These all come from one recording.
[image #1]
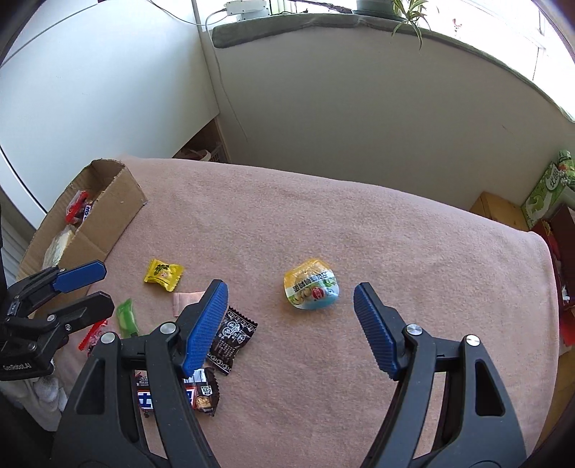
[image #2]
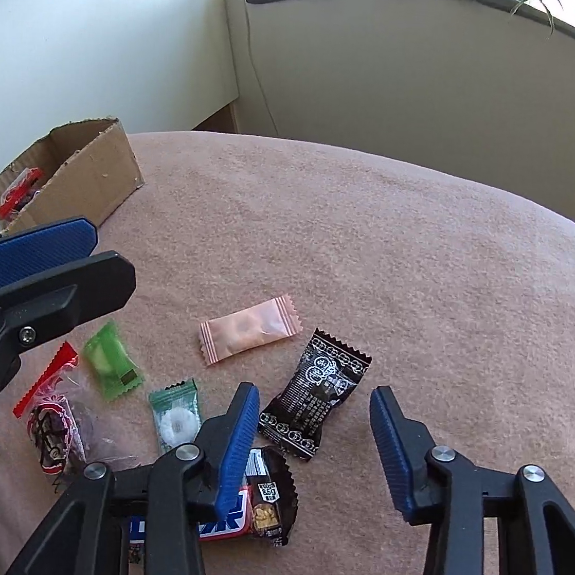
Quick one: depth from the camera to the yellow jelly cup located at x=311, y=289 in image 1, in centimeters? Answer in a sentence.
The estimated depth of the yellow jelly cup located at x=311, y=289 in image 1 from the camera is 15.9 cm.
